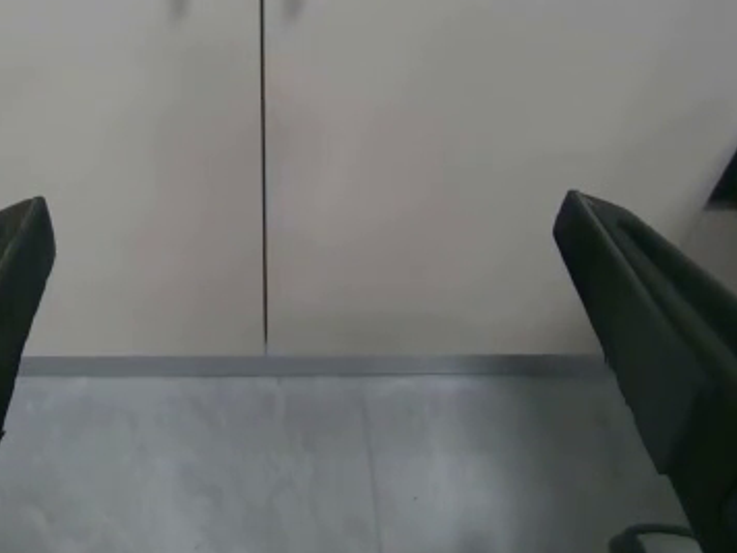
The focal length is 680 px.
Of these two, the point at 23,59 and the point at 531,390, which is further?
the point at 531,390

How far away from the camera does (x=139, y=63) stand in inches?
19.47

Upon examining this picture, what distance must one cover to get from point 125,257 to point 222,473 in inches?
11.71

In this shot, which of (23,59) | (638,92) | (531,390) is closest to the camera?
(23,59)

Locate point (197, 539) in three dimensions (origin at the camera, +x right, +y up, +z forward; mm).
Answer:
(-190, -291, 736)

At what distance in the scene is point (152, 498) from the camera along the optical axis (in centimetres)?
75.7

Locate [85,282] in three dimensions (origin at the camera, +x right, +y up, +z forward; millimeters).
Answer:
(-292, -7, 662)

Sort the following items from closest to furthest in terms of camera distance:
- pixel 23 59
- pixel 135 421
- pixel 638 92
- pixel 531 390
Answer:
pixel 23 59, pixel 638 92, pixel 135 421, pixel 531 390

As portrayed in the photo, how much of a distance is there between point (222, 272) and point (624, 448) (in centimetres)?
54.2

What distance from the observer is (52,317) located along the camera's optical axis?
27.29 inches

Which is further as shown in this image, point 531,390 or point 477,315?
point 531,390

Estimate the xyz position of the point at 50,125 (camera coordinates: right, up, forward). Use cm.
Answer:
(-26.5, 12.6, 52.4)

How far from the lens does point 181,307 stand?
707 mm

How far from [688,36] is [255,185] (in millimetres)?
358

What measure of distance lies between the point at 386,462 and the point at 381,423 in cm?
5.0

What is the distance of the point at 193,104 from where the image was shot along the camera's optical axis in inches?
20.81

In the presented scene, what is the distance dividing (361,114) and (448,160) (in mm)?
93

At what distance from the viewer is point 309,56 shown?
0.512 metres

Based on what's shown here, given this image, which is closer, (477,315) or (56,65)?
(56,65)

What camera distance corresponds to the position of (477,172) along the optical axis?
615 mm

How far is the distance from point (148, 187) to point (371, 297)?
26.3 cm

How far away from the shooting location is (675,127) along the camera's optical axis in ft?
1.983

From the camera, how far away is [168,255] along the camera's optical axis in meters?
0.649
